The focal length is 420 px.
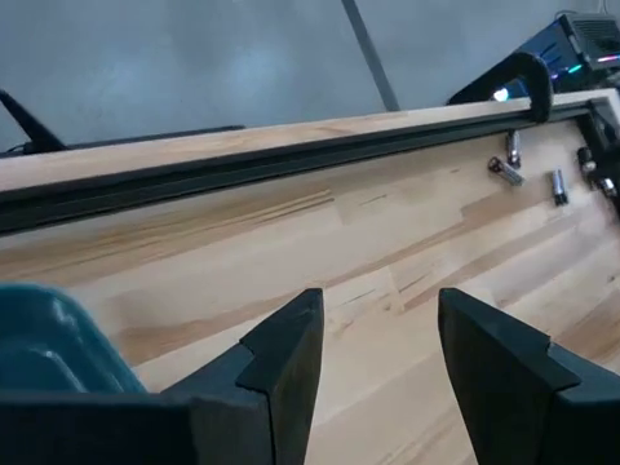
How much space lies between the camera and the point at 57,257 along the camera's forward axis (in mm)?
258

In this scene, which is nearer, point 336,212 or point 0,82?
point 336,212

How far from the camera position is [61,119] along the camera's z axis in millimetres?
1117

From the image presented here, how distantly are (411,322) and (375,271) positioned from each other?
0.055 m

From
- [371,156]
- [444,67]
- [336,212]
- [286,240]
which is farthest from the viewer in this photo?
[444,67]

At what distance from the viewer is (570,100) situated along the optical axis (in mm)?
578

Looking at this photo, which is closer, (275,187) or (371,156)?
(275,187)

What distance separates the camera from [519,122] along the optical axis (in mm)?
500

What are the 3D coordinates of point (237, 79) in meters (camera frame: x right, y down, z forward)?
(-0.233, -0.494, 1.380)

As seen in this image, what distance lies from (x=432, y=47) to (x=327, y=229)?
6.101 feet

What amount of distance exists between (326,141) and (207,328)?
0.177m

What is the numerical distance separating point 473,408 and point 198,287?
23.2cm

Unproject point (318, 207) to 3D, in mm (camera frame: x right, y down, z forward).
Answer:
(8, -21, 348)

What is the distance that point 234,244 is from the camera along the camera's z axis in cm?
30.8

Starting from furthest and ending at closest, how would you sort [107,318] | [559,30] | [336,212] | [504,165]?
[559,30]
[504,165]
[336,212]
[107,318]

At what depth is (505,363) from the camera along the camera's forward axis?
0.226 ft

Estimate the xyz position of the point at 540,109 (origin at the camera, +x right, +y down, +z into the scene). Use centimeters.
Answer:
(28.9, -15.5, 49.9)

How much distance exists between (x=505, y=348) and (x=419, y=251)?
322 millimetres

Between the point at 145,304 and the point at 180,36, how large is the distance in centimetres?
127.6

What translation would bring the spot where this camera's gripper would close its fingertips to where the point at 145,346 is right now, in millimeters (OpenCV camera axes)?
(-121, 50, 157)

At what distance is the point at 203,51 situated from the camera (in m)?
1.352

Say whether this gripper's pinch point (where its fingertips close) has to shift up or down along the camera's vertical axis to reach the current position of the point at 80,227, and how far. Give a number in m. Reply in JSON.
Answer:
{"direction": "up", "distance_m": 0.023}

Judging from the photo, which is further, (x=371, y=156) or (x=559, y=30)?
(x=559, y=30)

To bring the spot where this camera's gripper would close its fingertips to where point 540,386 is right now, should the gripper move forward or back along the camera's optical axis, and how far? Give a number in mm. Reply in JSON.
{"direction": "back", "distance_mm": 49}

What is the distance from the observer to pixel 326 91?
1.533 meters

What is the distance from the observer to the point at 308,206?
13.52 inches

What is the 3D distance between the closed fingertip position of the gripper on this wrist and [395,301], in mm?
258
